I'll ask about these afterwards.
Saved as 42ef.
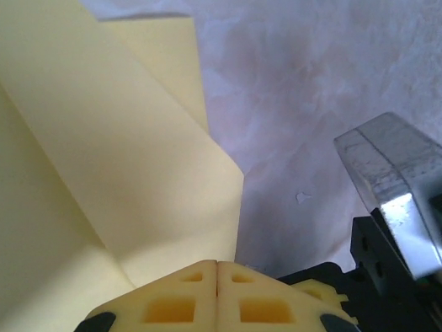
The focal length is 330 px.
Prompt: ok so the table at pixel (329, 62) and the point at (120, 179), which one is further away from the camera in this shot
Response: the table at pixel (329, 62)

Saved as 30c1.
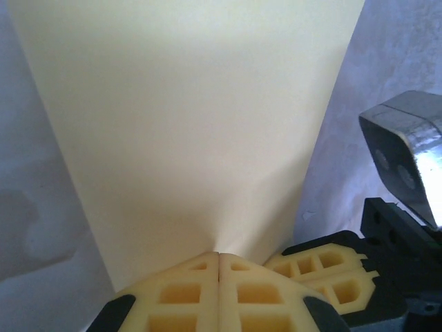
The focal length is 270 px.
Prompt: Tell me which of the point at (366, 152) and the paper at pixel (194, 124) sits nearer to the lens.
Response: the paper at pixel (194, 124)

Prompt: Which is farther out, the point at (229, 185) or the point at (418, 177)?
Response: the point at (229, 185)

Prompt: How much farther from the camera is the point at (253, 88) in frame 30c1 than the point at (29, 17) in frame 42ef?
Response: 1.5 inches

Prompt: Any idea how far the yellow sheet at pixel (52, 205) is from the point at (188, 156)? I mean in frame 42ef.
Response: ~2.0 inches

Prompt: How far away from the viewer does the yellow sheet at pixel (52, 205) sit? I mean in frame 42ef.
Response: ~3.6 inches

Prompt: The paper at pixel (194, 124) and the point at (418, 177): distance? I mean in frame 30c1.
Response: ~3.1 inches

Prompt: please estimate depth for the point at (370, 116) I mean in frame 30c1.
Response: ~4.4 inches

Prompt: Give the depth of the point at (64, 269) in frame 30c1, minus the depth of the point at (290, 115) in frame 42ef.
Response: -3.6 inches

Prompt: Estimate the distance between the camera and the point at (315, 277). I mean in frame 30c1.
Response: ~4.8 inches

